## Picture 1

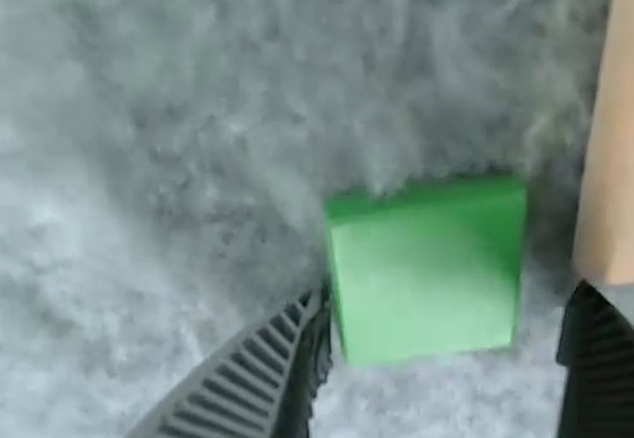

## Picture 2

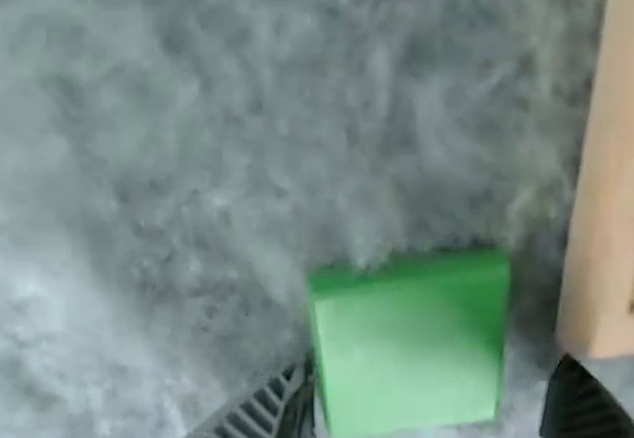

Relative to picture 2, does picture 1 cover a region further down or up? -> down
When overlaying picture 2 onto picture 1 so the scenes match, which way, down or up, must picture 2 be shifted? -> up
